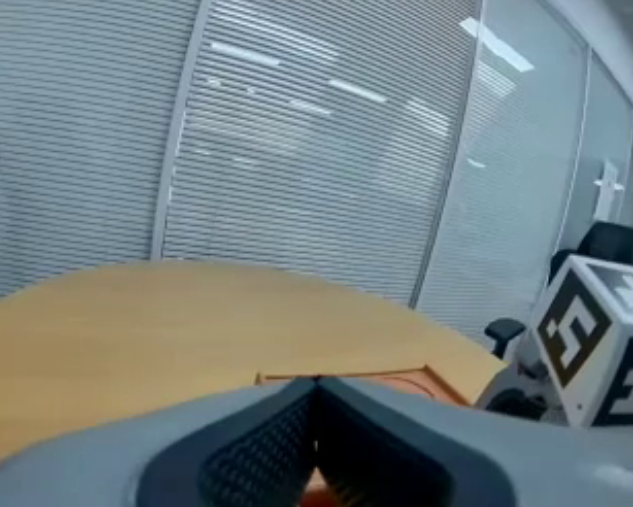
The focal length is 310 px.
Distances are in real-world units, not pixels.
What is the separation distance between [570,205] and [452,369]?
1935 mm

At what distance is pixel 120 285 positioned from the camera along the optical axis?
610 mm

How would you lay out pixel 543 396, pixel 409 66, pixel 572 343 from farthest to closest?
pixel 409 66 → pixel 543 396 → pixel 572 343

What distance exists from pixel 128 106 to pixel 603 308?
1088 mm

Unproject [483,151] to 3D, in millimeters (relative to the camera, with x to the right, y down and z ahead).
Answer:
(797, -478, 1318)

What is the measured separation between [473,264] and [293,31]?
1.340 metres

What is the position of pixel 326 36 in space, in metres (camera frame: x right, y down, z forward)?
(0.033, -0.755, 0.929)

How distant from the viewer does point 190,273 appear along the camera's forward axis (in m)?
0.785

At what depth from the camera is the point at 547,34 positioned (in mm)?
1289

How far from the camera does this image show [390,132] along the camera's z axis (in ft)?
3.690

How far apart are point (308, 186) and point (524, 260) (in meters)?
1.449

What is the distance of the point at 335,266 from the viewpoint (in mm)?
1207

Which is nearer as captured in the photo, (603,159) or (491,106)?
(491,106)

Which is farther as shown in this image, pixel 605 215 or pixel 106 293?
pixel 605 215

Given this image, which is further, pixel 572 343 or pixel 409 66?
pixel 409 66

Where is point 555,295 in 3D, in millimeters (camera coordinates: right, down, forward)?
(153, 30, 170)

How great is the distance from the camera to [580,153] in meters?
1.658

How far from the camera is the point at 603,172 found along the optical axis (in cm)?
184.7

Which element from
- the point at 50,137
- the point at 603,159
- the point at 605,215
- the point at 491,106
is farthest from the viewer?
the point at 605,215

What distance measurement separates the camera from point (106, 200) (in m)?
0.856

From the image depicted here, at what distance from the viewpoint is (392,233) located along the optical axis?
1262 millimetres

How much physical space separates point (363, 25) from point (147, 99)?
2.624 feet

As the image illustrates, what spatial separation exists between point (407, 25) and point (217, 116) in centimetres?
82.8
